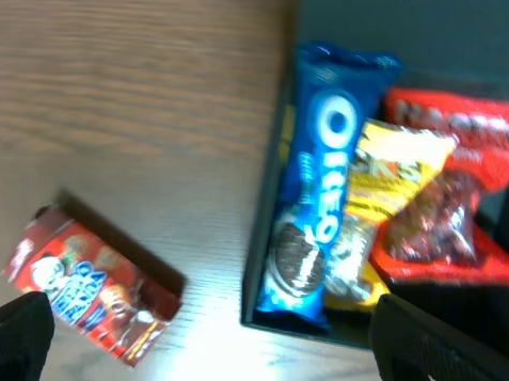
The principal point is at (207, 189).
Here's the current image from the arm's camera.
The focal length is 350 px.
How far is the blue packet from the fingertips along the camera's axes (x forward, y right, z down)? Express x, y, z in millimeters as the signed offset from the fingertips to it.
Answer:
(106, 80, -99)
